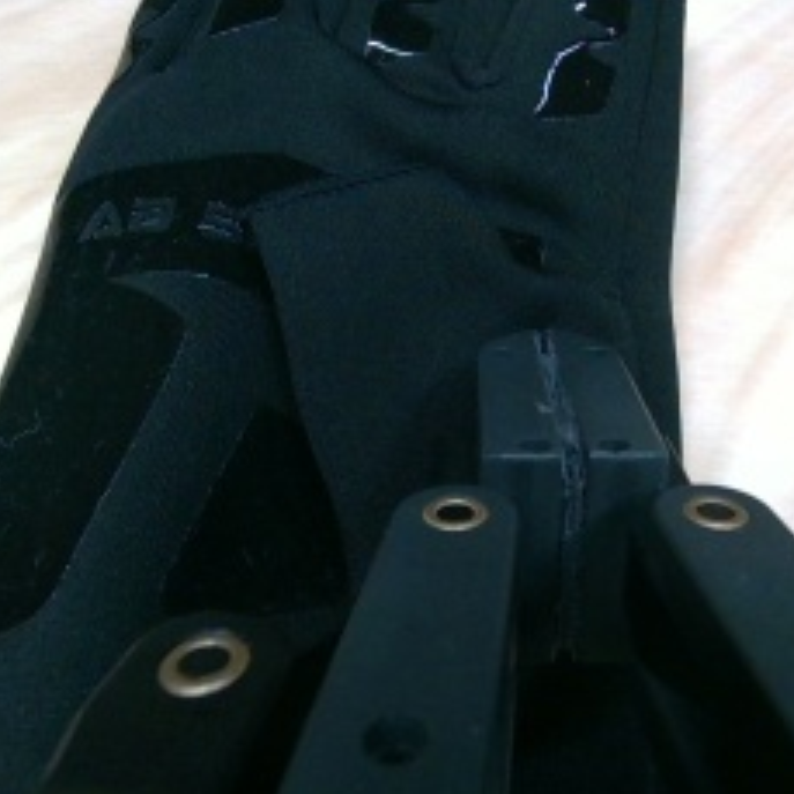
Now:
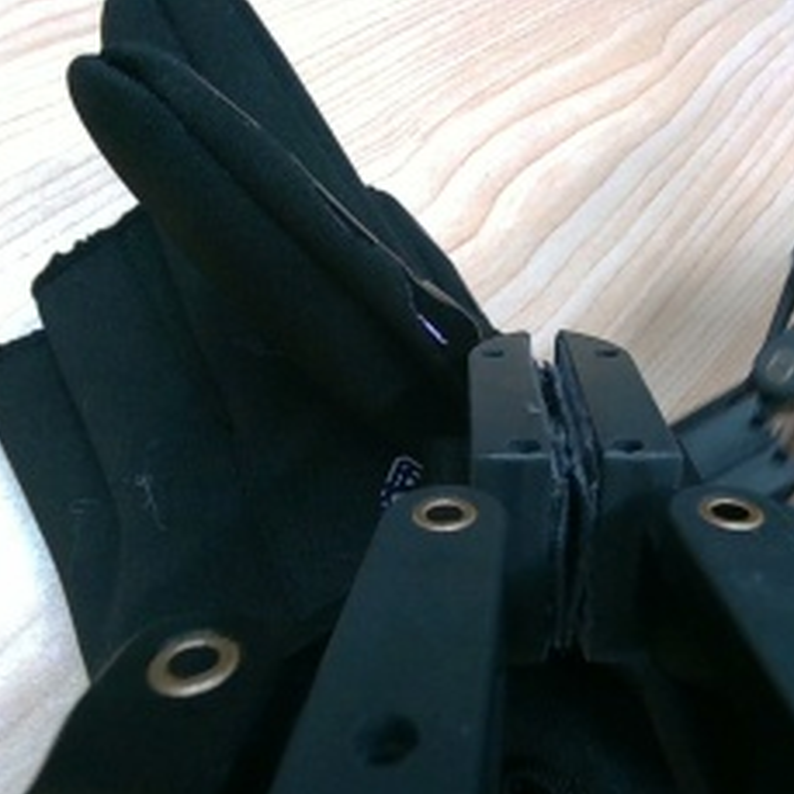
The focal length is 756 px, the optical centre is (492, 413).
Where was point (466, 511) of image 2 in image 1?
on the gripper
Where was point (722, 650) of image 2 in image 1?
on the gripper
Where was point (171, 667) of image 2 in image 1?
on the gripper
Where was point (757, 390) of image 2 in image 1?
moved
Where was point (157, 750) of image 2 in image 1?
on the gripper
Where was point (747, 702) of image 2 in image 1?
on the gripper
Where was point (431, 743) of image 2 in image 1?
on the gripper
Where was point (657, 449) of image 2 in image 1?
on the gripper
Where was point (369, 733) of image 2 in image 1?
on the gripper
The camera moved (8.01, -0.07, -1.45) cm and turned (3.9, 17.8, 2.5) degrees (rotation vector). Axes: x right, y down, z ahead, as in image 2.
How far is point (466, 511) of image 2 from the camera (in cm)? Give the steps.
Same point in image 1: it moves with the camera, so can't triangulate
Depth ≈ 7.8 cm
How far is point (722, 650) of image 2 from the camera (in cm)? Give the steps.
Same point in image 1: it moves with the camera, so can't triangulate
Depth ≈ 6.3 cm
